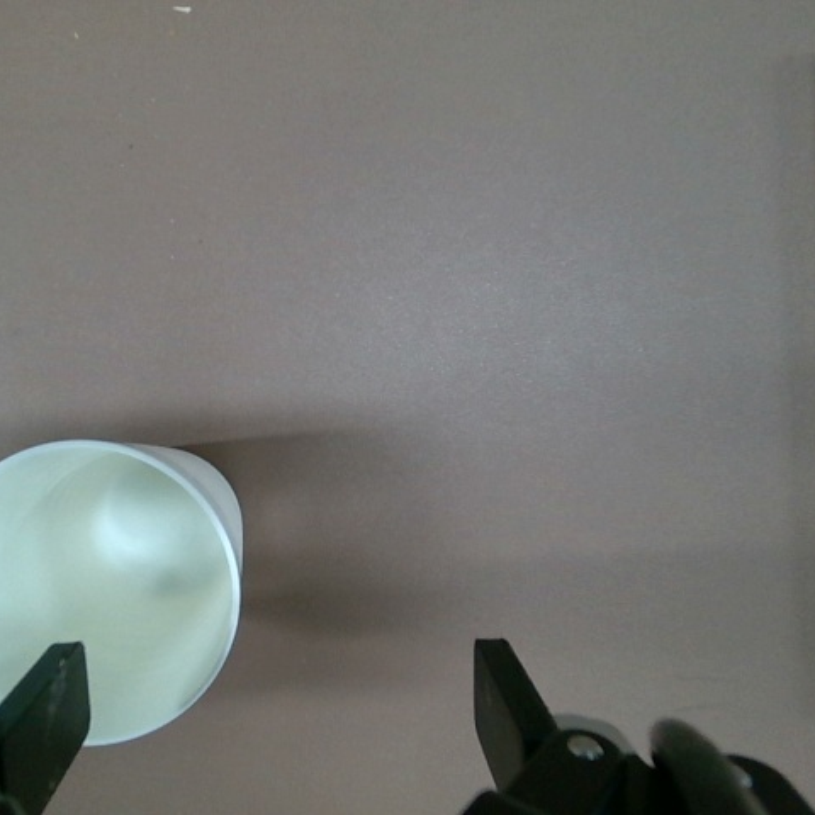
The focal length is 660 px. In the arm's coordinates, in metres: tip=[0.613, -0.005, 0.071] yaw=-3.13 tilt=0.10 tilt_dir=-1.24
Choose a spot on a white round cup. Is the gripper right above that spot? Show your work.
White round cup: pixel (106, 544)
Where the gripper would land: (297, 570)
Error right in the picture ≈ -0.069 m
Error up in the picture ≈ 0.011 m
Picture right, in the arm's axes = (cos(yaw), sin(yaw)) = (cos(-3.13), sin(-3.13)) = (-1.000, -0.012)
Picture up, in the arm's axes = (-sin(yaw), cos(yaw)) = (0.012, -1.000)
Move = error right · picture right + error up · picture up = -0.069 · (-1.000, -0.012) + 0.011 · (0.012, -1.000) = (0.069, -0.010) m
Goal = tip + move = (0.613, -0.005) + (0.069, -0.010) = (0.682, -0.015) m
Distance to move = √(0.069² + (-0.010)²) = 0.070 m
Lined up (within 0.02 m)? 0.070 ≥ 0.02, so no
